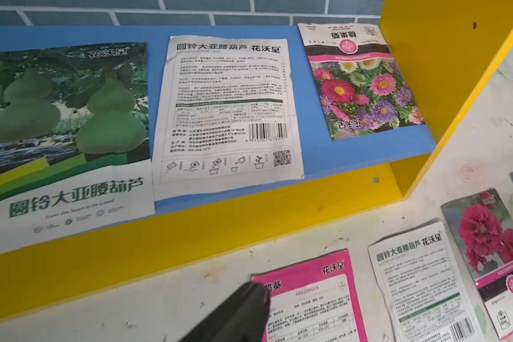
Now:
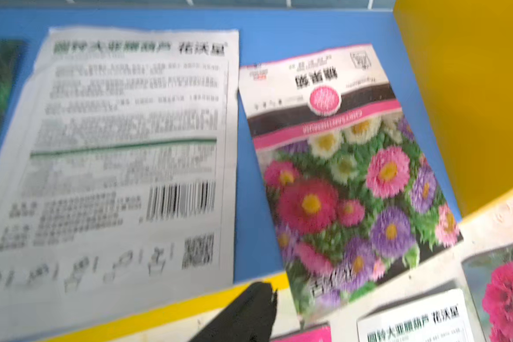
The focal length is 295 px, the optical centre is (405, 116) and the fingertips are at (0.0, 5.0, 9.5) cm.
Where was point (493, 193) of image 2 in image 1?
[450, 114]
